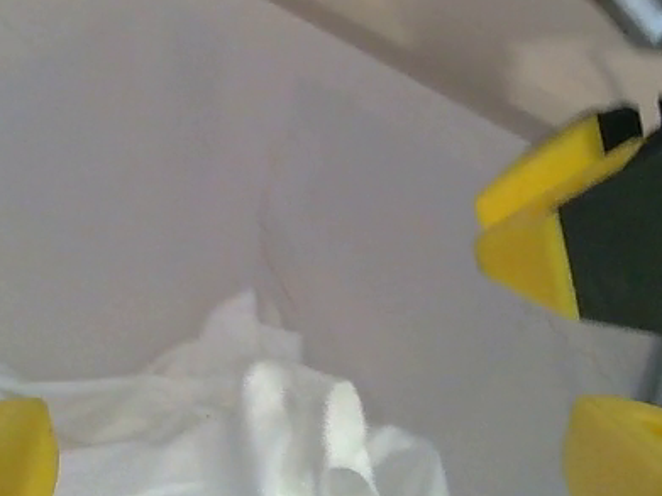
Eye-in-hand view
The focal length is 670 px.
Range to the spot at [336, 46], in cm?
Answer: 68.5
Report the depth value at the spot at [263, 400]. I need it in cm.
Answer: 25.7
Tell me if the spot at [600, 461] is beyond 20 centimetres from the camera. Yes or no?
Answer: No
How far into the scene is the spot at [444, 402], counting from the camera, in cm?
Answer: 44.3
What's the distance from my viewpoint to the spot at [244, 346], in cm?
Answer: 39.6
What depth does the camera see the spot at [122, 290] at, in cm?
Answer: 44.1
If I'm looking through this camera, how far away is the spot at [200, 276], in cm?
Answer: 46.2
